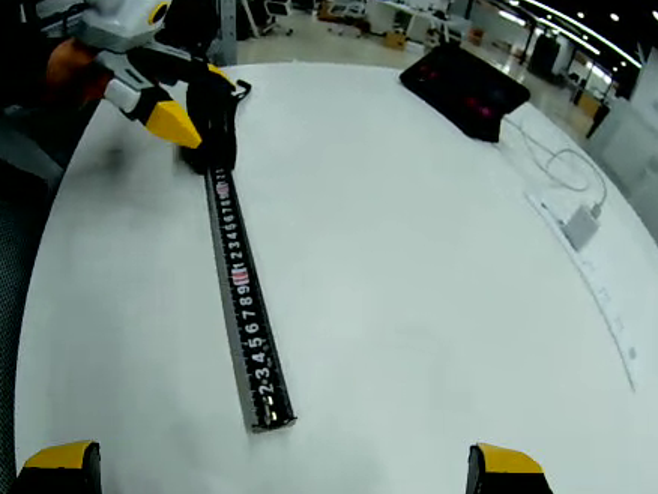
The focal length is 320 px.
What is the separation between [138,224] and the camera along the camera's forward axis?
24.0cm

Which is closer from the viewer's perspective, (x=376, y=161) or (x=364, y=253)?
(x=364, y=253)

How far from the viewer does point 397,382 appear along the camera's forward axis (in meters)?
0.185

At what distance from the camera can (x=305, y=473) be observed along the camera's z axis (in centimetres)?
14.1

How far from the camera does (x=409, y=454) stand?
15.6cm

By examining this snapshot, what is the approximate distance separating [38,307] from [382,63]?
3374 millimetres

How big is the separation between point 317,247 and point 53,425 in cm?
23.4

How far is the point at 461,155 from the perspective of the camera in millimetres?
383

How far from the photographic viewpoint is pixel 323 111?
394 mm

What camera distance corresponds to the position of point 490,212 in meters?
0.316

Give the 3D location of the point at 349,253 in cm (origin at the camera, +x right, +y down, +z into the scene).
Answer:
(1.6, 0.5, 24.5)

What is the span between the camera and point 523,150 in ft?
1.499

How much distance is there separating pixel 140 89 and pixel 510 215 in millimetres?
378

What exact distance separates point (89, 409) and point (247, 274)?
5.59 inches

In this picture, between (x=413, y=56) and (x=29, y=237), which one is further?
(x=413, y=56)

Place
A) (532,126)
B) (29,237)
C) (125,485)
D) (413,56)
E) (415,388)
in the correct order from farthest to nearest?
1. (413,56)
2. (532,126)
3. (29,237)
4. (415,388)
5. (125,485)

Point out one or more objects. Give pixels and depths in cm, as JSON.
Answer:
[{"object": "case", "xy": [214, 119], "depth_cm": 27.6}, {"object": "blade", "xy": [239, 286], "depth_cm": 20.3}]

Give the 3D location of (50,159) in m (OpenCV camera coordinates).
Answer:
(-0.339, -0.128, 0.276)
